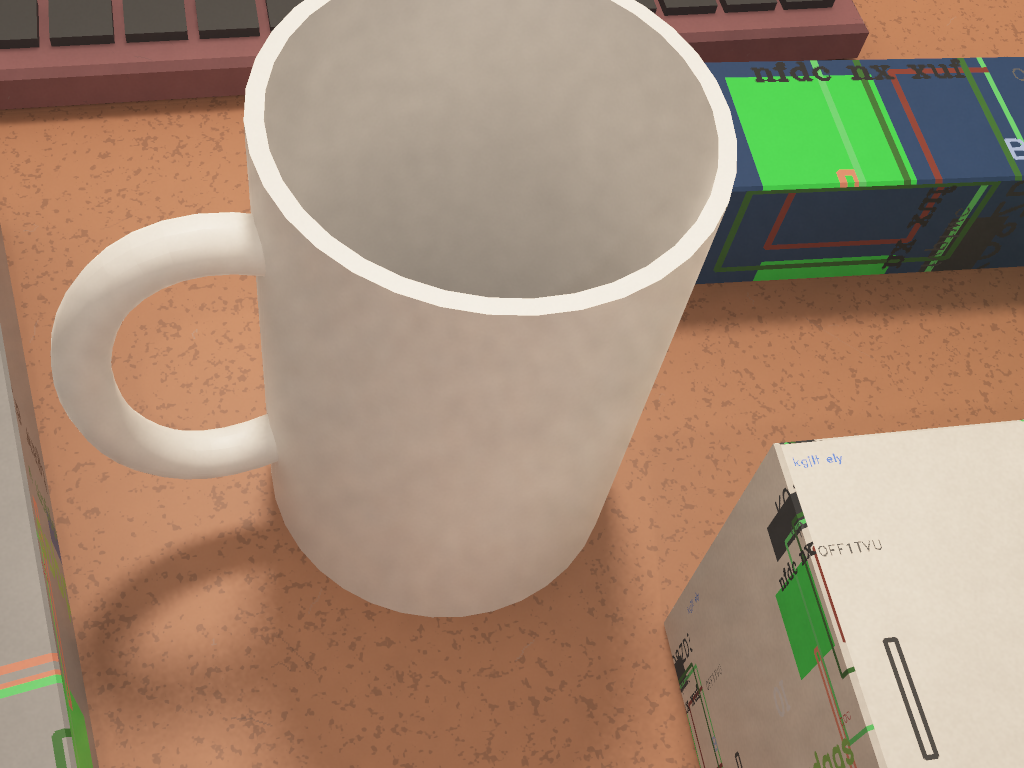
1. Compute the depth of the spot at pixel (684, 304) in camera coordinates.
20.4 centimeters
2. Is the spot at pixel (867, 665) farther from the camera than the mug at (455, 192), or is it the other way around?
The mug at (455, 192)
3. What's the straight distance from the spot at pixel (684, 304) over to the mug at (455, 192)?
7.5 centimeters
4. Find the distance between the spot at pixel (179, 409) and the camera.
28.5 centimeters
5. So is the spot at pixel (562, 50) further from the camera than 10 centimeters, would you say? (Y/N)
Y
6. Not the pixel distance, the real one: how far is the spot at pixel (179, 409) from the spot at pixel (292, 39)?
11.4 centimeters
